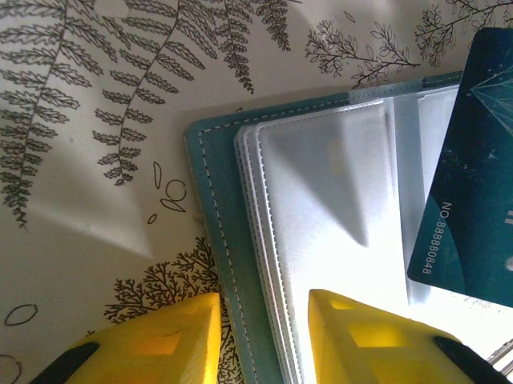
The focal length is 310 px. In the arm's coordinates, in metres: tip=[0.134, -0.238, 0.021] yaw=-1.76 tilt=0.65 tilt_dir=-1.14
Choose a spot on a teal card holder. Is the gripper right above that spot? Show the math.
Teal card holder: pixel (210, 241)
Spot straight below the gripper: (260, 303)
Offset right in the image ≈ -0.014 m
Offset up in the image ≈ 0.022 m
Image right, in the arm's axes = (cos(yaw), sin(yaw)) = (cos(-1.76), sin(-1.76)) = (-0.188, -0.982)
Image up, in the arm's axes = (-sin(yaw), cos(yaw)) = (0.982, -0.188)
Move = offset right * image right + offset up * image up = -0.014 * (-0.188, -0.982) + 0.022 * (0.982, -0.188) = (0.024, 0.010) m
Goal = tip + move = (0.134, -0.238) + (0.024, 0.010) = (0.158, -0.228) m
Distance to move = sqrt(0.024^2 + 0.010^2) = 0.026 m
Lined up (within 0.02 m)? 0.026 >= 0.02, so no
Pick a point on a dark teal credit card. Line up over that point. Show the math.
Dark teal credit card: pixel (473, 177)
Spot straight below the gripper: (260, 303)
Offset right in the image ≈ 0.062 m
Offset up in the image ≈ 0.038 m
Image right, in the arm's axes = (cos(yaw), sin(yaw)) = (cos(-1.76), sin(-1.76)) = (-0.188, -0.982)
Image up, in the arm's axes = (-sin(yaw), cos(yaw)) = (0.982, -0.188)
Move = offset right * image right + offset up * image up = 0.062 * (-0.188, -0.982) + 0.038 * (0.982, -0.188) = (0.026, -0.068) m
Goal = tip + move = (0.134, -0.238) + (0.026, -0.068) = (0.160, -0.306) m
Distance to move = sqrt(0.026^2 + (-0.068)^2) = 0.073 m
Lined up before moving (within 0.02 m)? 0.073 >= 0.02, so no
